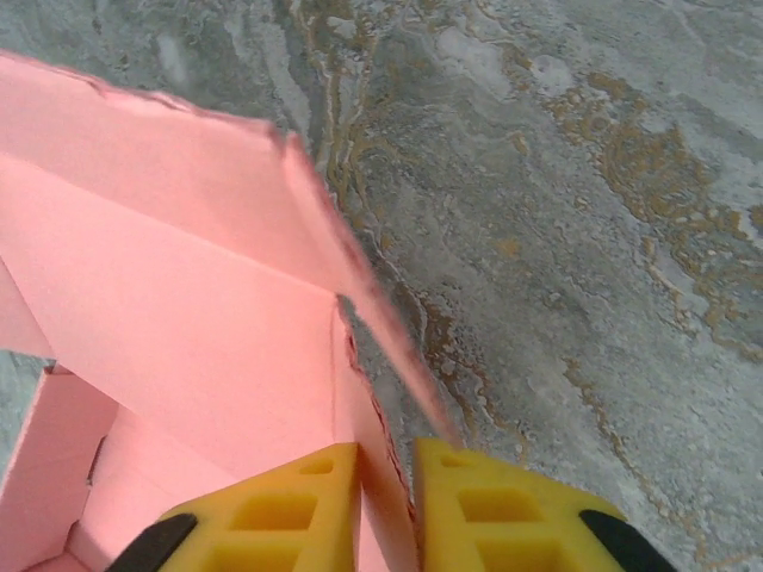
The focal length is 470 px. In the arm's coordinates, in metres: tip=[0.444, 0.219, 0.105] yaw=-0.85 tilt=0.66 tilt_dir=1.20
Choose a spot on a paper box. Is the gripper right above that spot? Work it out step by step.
Paper box: at (179, 250)
Spot straight below the gripper: (388, 462)
Offset right in the picture: about -0.044 m
Offset up in the picture: about 0.045 m
Picture right, in the arm's axes = (cos(yaw), sin(yaw)) = (cos(-0.85), sin(-0.85)) = (0.660, -0.751)
Picture up, in the arm's axes = (-sin(yaw), cos(yaw)) = (0.751, 0.660)
Move = offset right * picture right + offset up * picture up = -0.044 * (0.660, -0.751) + 0.045 * (0.751, 0.660) = (0.005, 0.063) m
New position = tip + move = (0.444, 0.219) + (0.005, 0.063) = (0.449, 0.282) m
Distance to move = sqrt(0.005^2 + 0.063^2) = 0.063 m
Lined up (within 0.02 m)? 0.063 >= 0.02, so no
